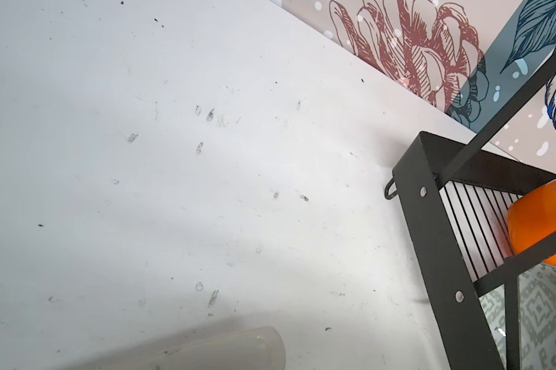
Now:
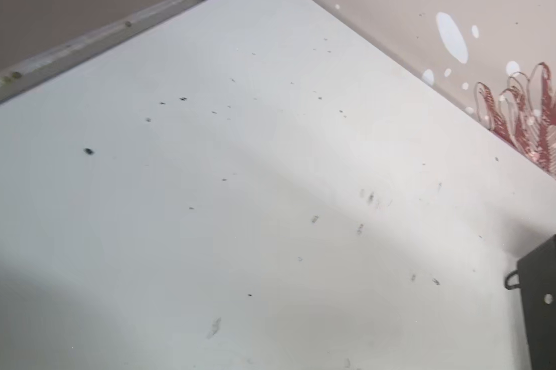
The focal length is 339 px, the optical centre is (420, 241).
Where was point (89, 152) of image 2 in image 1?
out of view
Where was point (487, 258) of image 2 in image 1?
[362, 173]
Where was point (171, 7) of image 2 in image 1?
out of view
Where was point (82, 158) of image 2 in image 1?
out of view
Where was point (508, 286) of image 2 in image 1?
[388, 195]
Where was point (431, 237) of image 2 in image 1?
[293, 155]
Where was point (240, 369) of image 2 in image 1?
[37, 310]
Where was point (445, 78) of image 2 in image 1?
out of view
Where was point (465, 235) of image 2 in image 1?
[334, 152]
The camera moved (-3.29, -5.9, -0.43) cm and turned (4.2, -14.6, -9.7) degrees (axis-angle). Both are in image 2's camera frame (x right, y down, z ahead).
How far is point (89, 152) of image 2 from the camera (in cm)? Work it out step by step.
Same point in image 1: out of view, so can't triangulate
Depth by eye: about 23.1 cm
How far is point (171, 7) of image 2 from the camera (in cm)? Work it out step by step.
Same point in image 1: out of view, so can't triangulate
Depth by eye: about 38.0 cm
